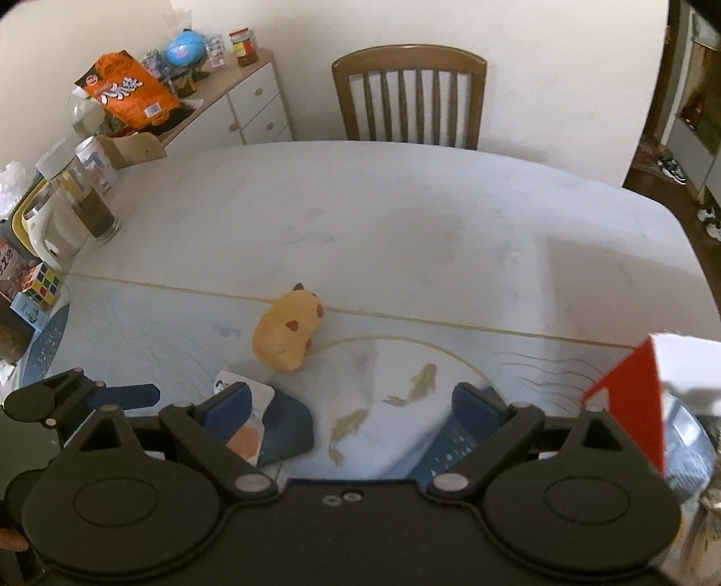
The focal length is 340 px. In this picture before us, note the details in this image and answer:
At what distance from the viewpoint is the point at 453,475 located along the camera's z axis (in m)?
0.060

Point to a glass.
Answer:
(92, 203)

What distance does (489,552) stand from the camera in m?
0.039

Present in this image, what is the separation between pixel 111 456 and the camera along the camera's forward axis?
54mm

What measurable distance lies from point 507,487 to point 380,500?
24 millimetres

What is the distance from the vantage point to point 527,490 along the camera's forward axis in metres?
0.051

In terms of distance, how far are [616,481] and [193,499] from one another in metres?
0.083

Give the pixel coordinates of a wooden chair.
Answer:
(410, 58)

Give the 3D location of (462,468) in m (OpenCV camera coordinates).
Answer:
(0.021, 0.033, 0.063)

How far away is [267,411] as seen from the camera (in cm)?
26.2

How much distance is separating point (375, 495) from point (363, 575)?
0.064ft

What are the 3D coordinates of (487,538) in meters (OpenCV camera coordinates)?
(0.020, 0.036, 0.042)

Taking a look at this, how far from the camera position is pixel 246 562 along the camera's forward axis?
37 millimetres

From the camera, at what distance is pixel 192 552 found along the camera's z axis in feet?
0.117

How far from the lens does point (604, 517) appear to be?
0.127 feet
